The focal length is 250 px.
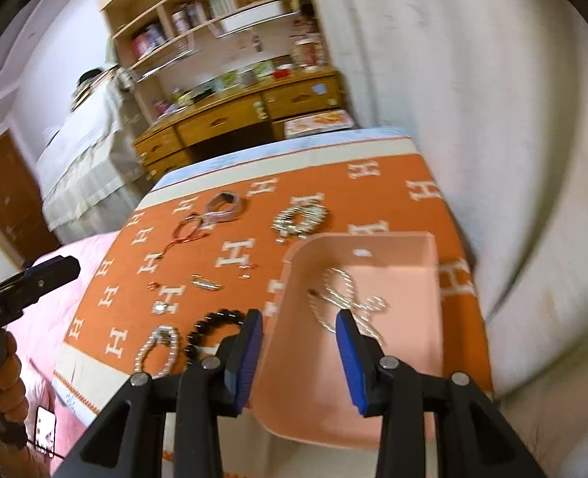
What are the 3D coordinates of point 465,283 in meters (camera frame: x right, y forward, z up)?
(0.171, 0.199, -0.042)

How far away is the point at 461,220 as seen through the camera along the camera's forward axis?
0.273 metres

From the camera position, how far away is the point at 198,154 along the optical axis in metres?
1.246

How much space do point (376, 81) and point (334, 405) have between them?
622 mm

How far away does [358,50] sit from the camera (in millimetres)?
538

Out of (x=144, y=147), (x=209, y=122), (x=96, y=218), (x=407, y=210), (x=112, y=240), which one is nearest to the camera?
(x=407, y=210)

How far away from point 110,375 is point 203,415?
0.324 meters

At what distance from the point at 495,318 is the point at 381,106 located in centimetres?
54.6

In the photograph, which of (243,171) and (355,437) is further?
(243,171)

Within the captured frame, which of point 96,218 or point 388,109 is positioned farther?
point 96,218

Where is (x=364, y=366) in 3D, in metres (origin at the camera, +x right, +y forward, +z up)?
(0.024, 0.073, -0.043)

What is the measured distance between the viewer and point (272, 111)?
1.018 m

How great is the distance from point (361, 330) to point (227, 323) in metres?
0.139

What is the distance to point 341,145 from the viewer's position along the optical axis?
0.452 metres

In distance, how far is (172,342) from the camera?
0.239 meters

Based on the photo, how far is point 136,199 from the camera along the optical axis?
1.322 m

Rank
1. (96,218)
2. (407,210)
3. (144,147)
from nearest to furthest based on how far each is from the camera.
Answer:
(407,210) < (144,147) < (96,218)

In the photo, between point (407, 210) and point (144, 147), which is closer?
point (407, 210)

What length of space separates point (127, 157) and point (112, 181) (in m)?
0.176

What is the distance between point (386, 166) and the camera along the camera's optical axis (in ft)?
1.201

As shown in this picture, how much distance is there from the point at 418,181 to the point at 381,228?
0.376 feet

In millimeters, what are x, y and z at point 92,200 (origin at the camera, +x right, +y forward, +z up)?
(-1438, 1299, 298)

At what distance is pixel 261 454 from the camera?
14.4 centimetres
